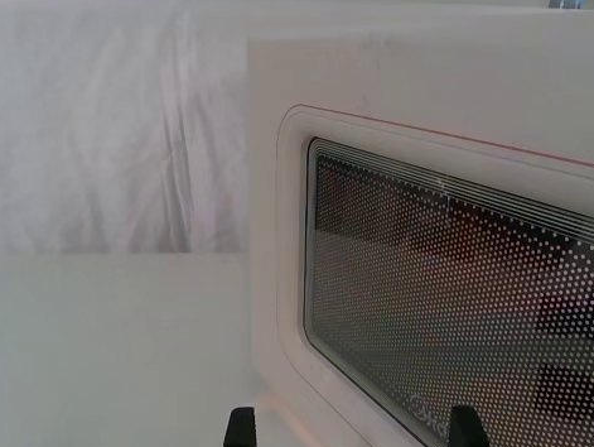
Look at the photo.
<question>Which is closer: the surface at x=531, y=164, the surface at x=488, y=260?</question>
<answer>The surface at x=531, y=164.</answer>
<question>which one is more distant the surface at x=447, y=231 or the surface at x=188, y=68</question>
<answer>The surface at x=188, y=68.</answer>
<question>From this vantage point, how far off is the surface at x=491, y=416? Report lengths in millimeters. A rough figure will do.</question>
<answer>192 mm.</answer>
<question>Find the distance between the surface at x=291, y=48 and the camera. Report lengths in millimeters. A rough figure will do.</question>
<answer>260 mm.</answer>
